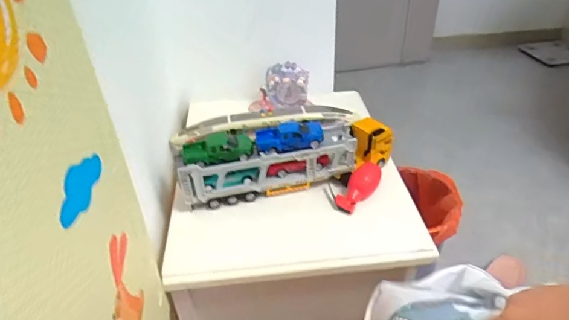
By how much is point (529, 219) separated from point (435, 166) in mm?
654

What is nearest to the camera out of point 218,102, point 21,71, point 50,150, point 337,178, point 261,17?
point 21,71

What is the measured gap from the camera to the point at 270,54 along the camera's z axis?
115.2cm

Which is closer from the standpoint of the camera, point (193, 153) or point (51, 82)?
point (51, 82)

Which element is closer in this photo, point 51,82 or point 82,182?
point 51,82

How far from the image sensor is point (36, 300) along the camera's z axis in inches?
11.24

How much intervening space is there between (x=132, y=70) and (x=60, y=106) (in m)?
0.890

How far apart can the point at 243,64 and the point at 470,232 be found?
36.35 inches

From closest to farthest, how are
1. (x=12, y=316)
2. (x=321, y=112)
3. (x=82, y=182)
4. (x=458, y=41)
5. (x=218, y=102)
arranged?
(x=12, y=316)
(x=82, y=182)
(x=321, y=112)
(x=218, y=102)
(x=458, y=41)

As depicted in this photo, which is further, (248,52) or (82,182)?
(248,52)

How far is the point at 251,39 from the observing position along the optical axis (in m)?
1.127

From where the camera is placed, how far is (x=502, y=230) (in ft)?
4.735

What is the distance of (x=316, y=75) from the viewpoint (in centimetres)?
117.7

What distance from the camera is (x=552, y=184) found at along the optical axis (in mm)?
1643

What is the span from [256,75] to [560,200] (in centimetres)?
118.2

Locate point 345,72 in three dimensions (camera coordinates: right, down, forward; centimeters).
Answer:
(32.8, -47.2, 234.0)

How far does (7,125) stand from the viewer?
27.2 cm

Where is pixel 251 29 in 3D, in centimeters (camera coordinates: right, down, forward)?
(-8.4, -33.2, 110.1)

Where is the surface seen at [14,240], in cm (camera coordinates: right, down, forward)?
(-16.6, 5.0, 26.7)

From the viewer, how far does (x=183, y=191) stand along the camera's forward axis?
2.235 ft

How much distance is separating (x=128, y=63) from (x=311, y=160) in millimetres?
694

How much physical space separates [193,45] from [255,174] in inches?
22.95

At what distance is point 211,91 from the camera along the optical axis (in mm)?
1240
